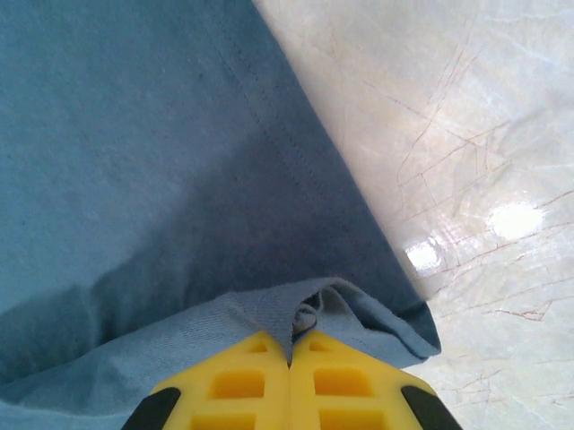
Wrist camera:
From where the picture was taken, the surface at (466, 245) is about 0.13 m away.
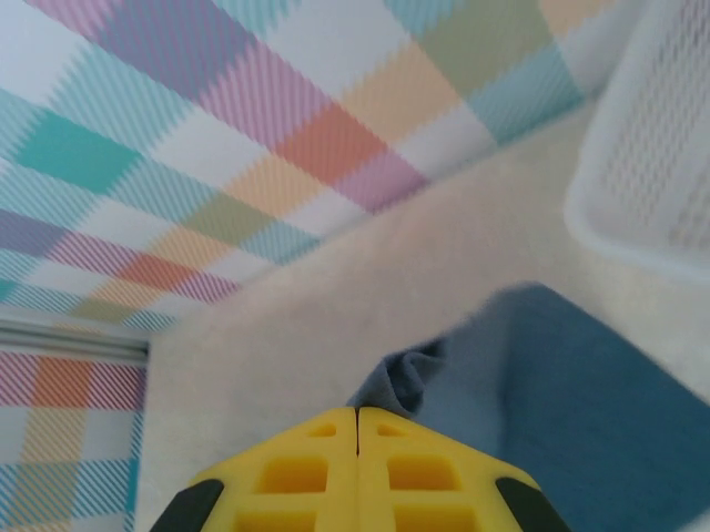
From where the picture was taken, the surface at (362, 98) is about 0.40 m away.
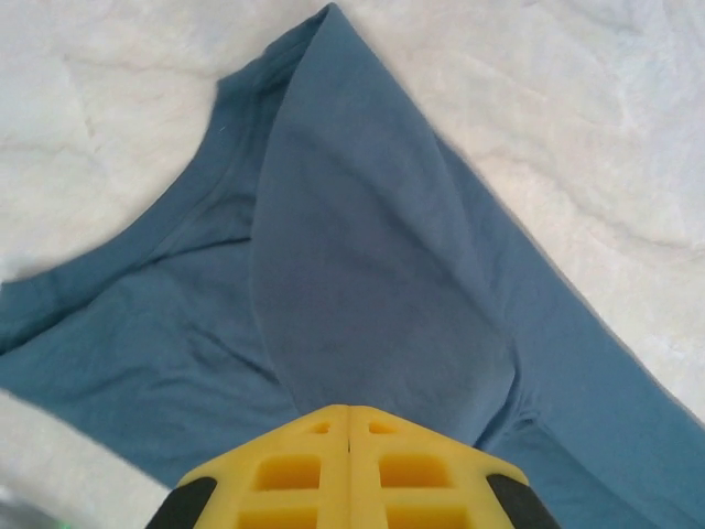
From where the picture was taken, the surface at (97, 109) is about 0.22 m away.
